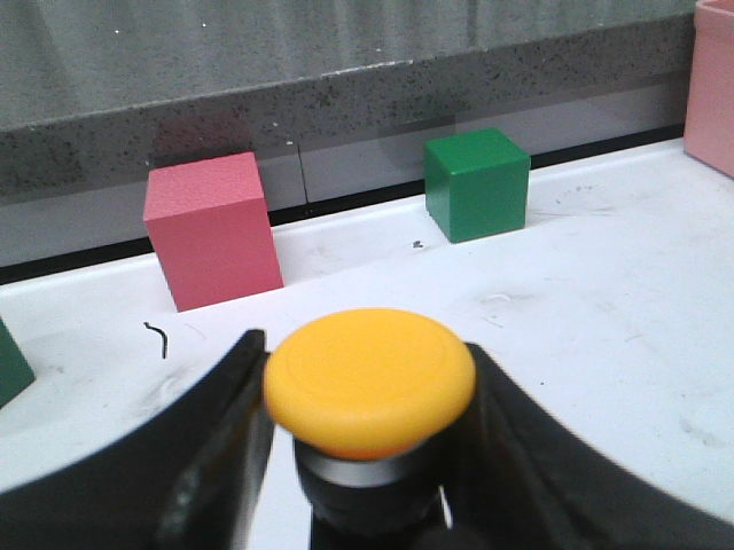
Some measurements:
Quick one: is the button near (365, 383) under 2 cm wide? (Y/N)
N
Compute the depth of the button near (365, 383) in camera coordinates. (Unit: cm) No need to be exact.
approx. 9 cm
